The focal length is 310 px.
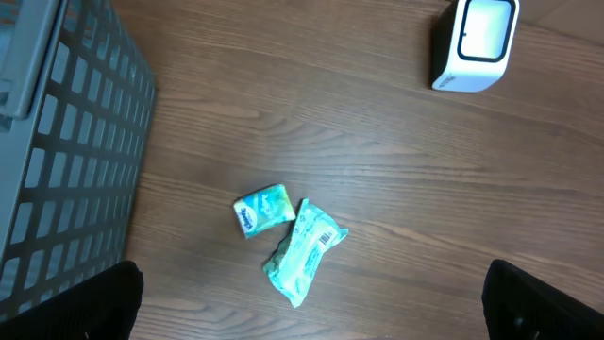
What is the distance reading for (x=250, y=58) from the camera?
1.499ft

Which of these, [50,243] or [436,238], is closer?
[50,243]

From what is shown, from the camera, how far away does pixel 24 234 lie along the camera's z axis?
20.0 cm

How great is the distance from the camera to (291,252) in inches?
16.17

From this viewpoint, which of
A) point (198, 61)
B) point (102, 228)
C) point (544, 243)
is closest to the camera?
point (102, 228)

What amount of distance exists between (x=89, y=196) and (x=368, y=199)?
34.6 centimetres

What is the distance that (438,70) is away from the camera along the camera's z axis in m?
0.45

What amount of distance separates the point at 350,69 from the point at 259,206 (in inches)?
9.81

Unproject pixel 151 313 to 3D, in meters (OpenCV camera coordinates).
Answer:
(-0.212, 0.197, 0.423)

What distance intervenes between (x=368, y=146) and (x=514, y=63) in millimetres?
287

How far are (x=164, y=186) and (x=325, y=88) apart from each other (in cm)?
27.4

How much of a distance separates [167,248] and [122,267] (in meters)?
0.38

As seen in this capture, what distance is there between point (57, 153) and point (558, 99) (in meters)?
0.67

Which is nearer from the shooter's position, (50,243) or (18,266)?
(18,266)

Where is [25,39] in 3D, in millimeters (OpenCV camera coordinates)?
(-147, -70, 161)

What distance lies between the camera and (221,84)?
450 mm

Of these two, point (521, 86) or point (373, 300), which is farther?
point (521, 86)

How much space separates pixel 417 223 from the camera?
46.7 cm

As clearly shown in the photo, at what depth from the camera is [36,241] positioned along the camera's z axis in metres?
0.21

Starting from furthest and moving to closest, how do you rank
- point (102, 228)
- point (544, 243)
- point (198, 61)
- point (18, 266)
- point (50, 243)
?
1. point (544, 243)
2. point (198, 61)
3. point (102, 228)
4. point (50, 243)
5. point (18, 266)

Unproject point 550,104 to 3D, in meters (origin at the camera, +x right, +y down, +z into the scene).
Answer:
(0.408, -0.111, 0.501)

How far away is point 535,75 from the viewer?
1.646 feet

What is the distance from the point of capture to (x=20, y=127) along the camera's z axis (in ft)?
0.55
